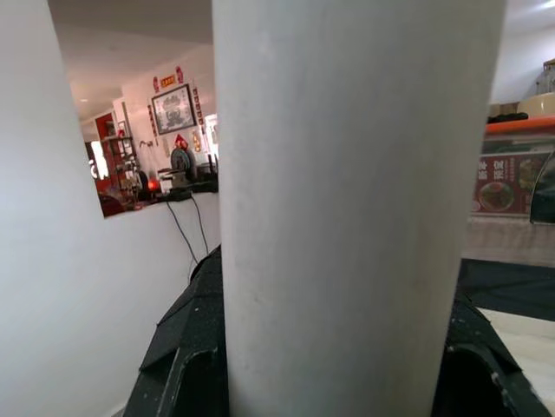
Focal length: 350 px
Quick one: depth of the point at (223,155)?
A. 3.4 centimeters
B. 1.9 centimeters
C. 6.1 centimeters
C

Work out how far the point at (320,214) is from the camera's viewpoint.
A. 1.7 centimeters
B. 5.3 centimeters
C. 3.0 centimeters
B

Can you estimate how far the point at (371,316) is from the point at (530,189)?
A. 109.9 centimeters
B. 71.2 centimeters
A

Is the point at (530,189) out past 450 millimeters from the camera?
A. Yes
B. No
A

